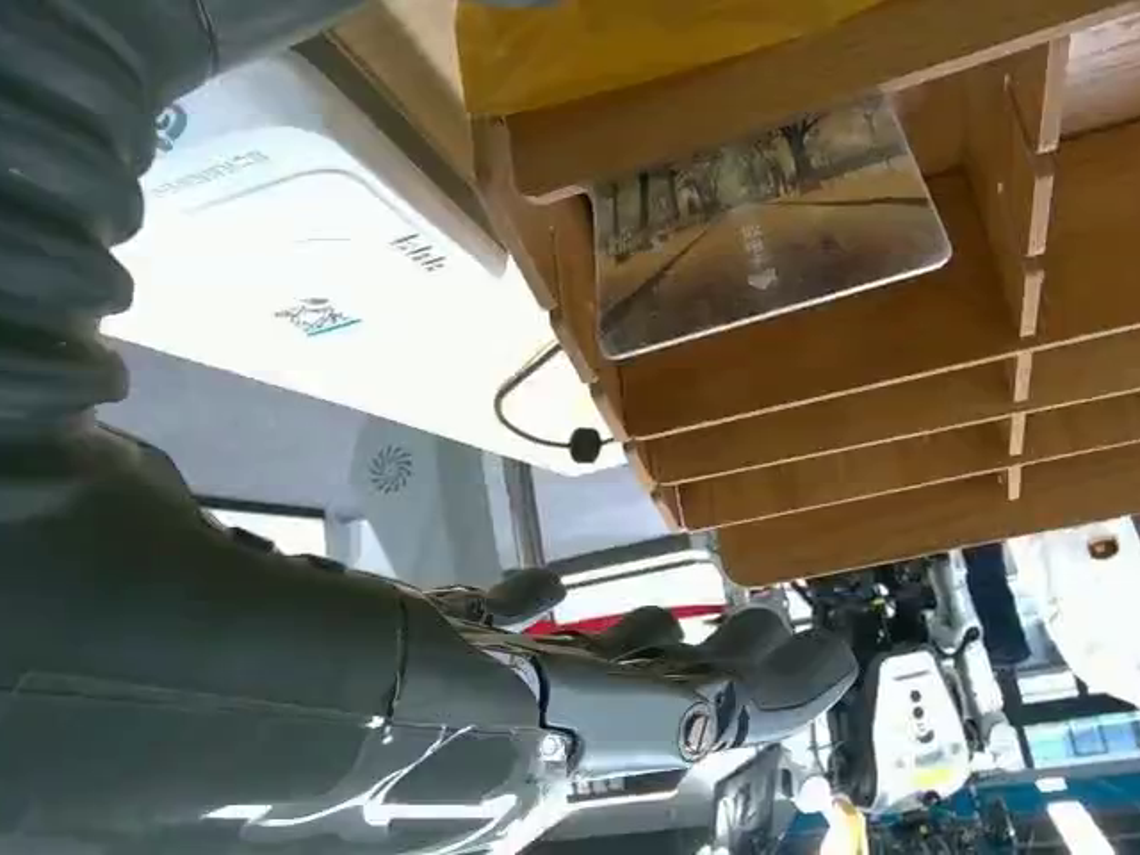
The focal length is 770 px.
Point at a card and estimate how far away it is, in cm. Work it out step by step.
Pixel: (757, 221)
Opposite edges: (597, 274), (921, 174)
Size in pixels = sqrt((921 - 597)^2 + (274 - 174)^2) = 339 px
True size: about 5.6 cm
Distance = focal length * true size / size in pixels = 770 * 5.6 / 339 = 12.7 cm
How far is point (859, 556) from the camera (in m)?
0.264
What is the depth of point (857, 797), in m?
1.968
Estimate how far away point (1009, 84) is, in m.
0.155
